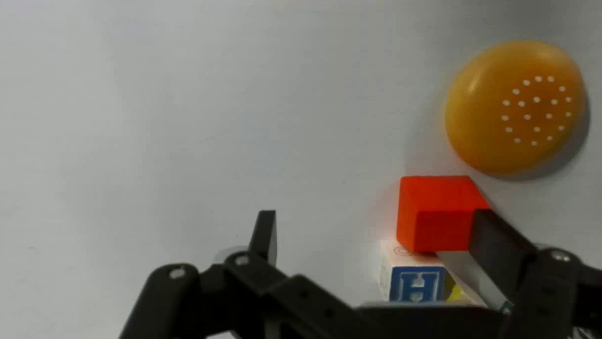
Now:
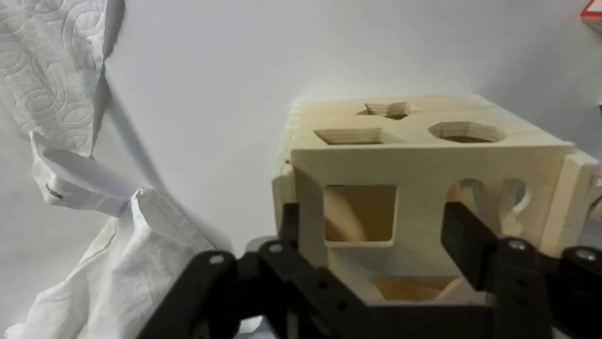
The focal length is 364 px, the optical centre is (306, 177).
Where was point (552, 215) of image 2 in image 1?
out of view
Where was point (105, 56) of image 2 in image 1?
out of view
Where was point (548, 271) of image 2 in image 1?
on the gripper
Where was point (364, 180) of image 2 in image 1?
out of view
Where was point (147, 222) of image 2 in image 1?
out of view
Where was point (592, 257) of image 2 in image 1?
on the gripper
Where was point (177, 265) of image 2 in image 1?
out of view
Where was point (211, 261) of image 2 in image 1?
on the gripper
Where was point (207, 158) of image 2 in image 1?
out of view
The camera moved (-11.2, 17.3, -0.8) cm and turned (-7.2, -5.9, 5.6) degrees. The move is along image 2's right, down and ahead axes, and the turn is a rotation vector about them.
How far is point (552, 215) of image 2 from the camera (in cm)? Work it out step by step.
Match in image 1: out of view, so can't triangulate
Estimated depth ≈ 17.0 cm
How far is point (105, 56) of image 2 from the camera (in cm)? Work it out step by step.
Match in image 1: out of view, so can't triangulate
Estimated depth ≈ 27.7 cm
